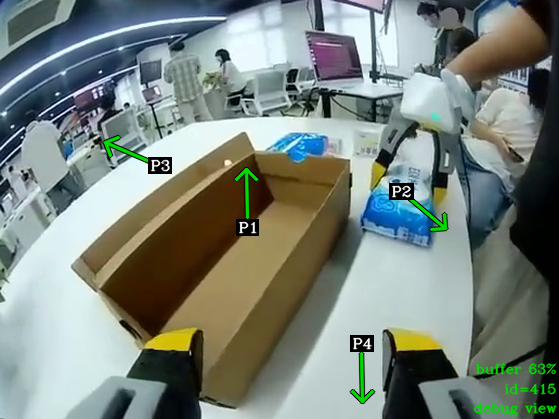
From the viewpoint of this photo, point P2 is 28.1 cm away.
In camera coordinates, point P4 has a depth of 13.5 cm.
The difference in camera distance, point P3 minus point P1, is 154.6 cm.
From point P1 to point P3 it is 250.9 cm.
